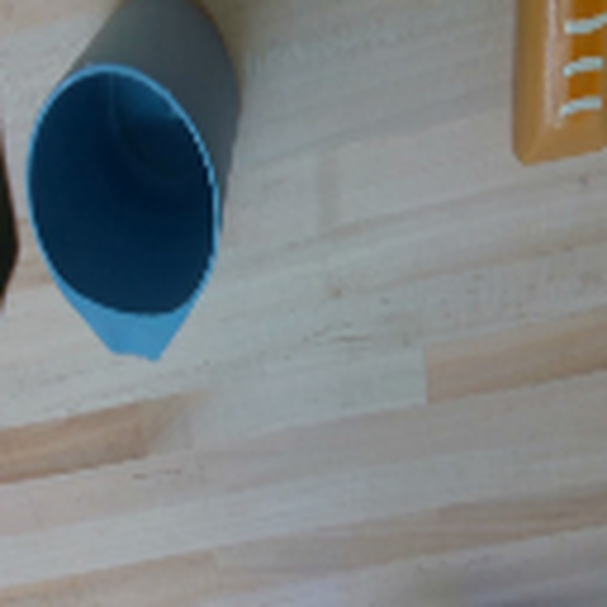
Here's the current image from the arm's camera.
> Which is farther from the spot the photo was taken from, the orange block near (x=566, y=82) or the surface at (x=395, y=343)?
surface at (x=395, y=343)
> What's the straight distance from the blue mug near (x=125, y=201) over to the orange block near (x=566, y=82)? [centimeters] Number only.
22.3
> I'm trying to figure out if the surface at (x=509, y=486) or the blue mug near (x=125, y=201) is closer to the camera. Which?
blue mug near (x=125, y=201)
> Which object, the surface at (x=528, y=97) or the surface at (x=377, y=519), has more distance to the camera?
surface at (x=377, y=519)
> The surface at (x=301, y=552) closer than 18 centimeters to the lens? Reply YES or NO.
NO
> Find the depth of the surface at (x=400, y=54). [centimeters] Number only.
30.5
